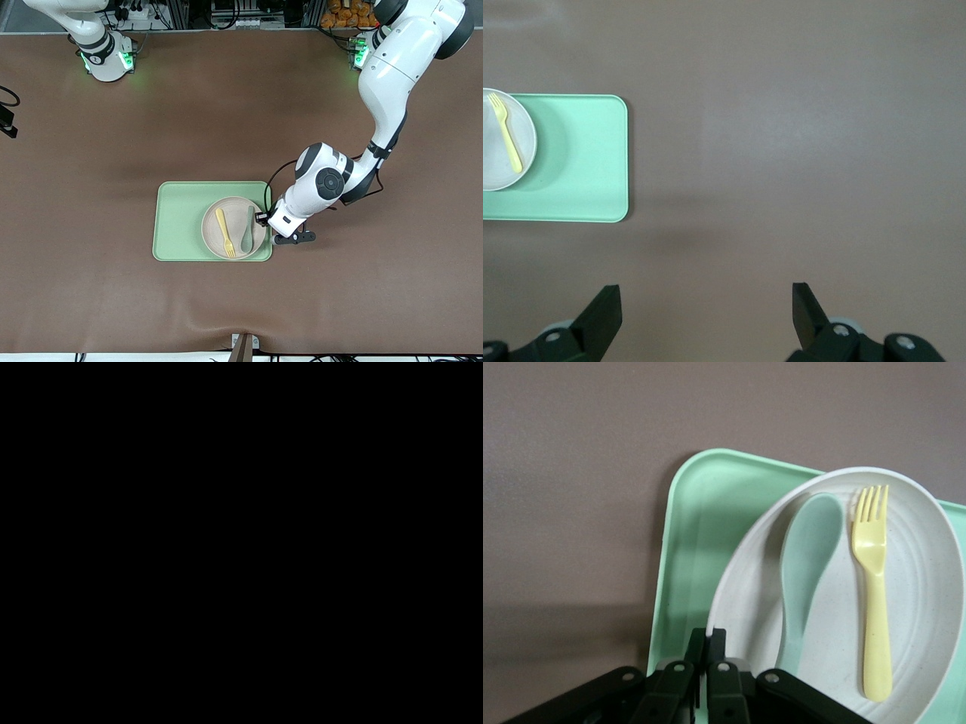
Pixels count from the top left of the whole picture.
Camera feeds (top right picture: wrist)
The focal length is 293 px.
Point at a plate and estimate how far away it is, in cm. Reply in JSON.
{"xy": [494, 155], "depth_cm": 61.8}
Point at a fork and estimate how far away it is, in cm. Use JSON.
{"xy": [507, 136], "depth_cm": 60.9}
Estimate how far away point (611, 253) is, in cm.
63.7
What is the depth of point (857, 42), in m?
0.583
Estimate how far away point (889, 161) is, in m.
0.603
